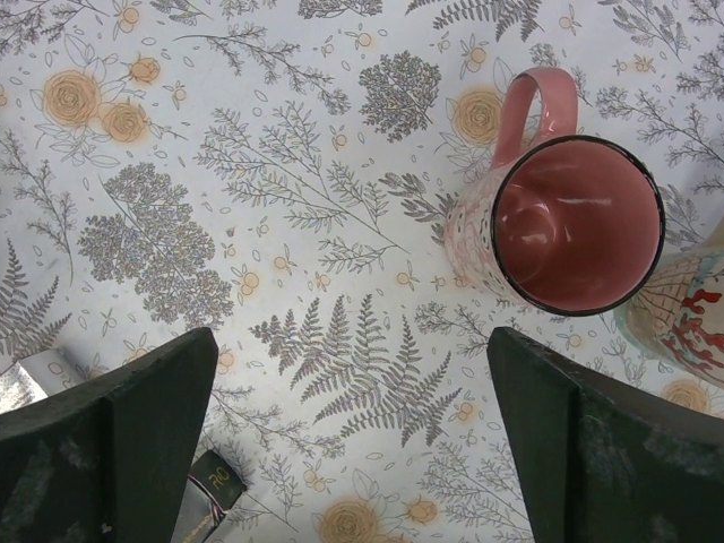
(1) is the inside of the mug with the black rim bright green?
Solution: no, it's pink
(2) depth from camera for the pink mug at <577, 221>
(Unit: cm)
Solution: 31.7
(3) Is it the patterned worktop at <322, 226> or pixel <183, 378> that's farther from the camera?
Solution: patterned worktop at <322, 226>
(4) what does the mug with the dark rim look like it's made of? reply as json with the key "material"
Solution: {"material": "ceramic"}
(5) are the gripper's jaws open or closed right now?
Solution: open
